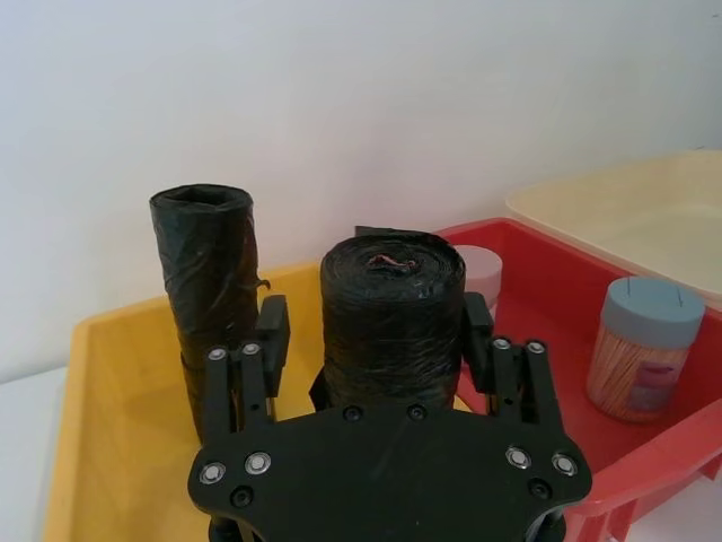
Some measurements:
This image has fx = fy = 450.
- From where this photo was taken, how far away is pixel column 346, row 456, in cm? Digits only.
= 10.3
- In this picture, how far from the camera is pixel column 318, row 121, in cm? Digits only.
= 38.1
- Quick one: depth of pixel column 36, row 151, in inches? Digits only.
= 11.3
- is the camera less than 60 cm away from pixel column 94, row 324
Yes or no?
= Yes
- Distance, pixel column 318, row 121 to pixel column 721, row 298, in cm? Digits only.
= 31.7
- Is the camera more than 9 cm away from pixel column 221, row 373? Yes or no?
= Yes
